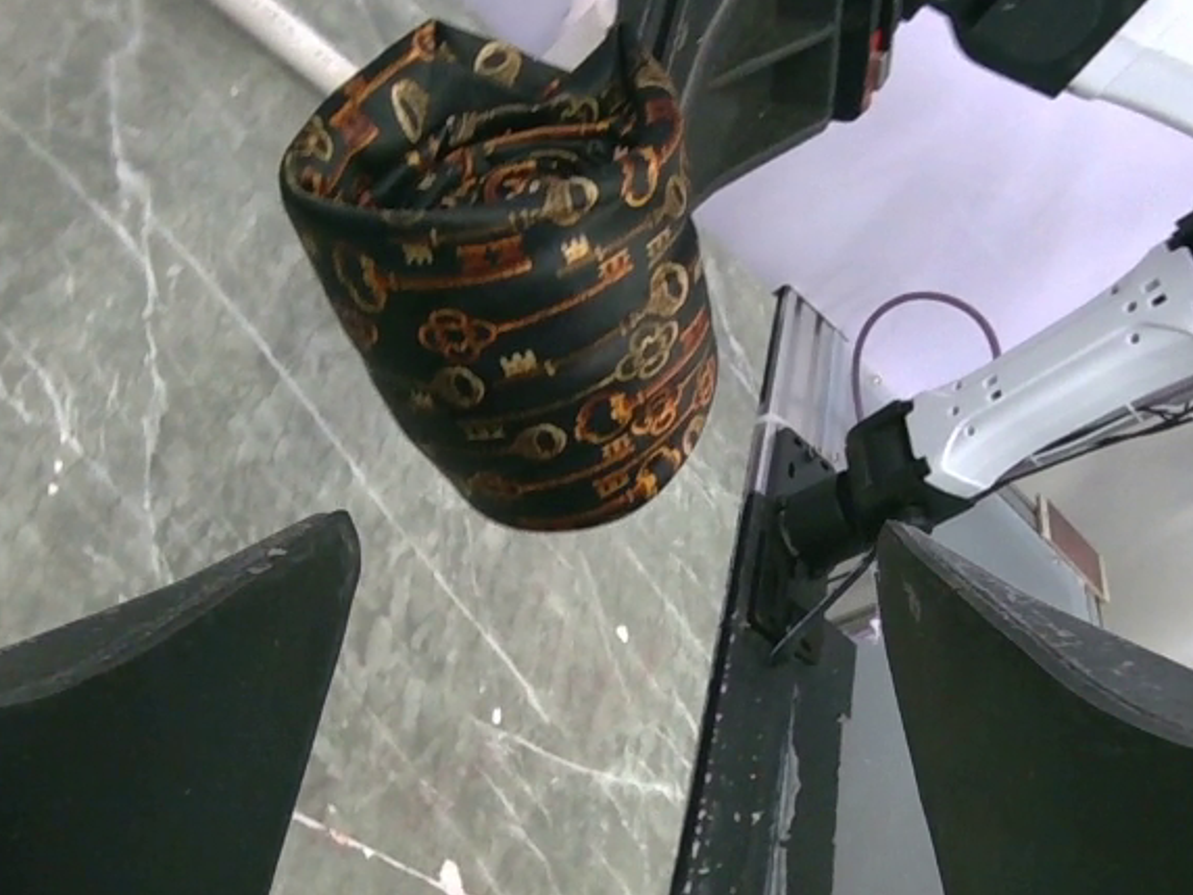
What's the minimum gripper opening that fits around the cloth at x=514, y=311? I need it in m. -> 0.060 m
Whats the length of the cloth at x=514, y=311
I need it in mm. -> 96 mm
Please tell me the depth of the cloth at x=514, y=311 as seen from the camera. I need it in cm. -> 13.3 cm
